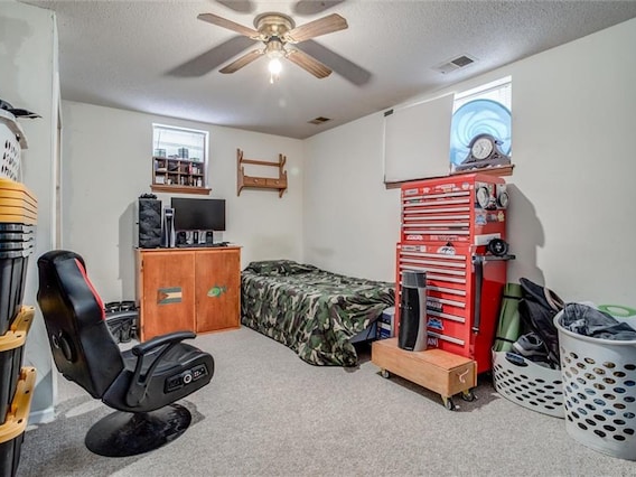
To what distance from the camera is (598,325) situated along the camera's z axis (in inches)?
83.2

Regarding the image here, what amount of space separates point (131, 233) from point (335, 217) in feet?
8.29

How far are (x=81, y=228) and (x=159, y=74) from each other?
1959 mm

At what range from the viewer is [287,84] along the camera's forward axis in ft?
10.8

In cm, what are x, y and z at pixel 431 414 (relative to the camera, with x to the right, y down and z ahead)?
(72, 112, 229)

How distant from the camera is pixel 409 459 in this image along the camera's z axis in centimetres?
184

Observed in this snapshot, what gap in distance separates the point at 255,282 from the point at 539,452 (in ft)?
9.92

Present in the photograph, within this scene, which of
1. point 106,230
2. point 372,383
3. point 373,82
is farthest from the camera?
point 106,230

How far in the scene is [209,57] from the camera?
2778mm

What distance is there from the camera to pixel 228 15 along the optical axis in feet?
7.38

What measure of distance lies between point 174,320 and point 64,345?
2156 millimetres

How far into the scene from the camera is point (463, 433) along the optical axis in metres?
2.09

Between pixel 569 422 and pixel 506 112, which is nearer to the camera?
pixel 569 422

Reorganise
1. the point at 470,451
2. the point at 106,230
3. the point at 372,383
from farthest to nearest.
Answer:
the point at 106,230 > the point at 372,383 > the point at 470,451

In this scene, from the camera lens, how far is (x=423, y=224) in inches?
115

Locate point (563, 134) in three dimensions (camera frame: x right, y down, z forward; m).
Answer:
(1.79, -0.76, 2.67)

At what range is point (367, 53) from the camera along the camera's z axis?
8.95ft

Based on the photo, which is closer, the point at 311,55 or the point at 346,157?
the point at 311,55

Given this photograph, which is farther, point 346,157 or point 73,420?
point 346,157

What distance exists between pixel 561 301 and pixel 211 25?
10.1ft

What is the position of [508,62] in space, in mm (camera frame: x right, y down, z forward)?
(1534, -1421, 2932)

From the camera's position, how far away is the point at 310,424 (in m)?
2.15

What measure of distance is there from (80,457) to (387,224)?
3294mm
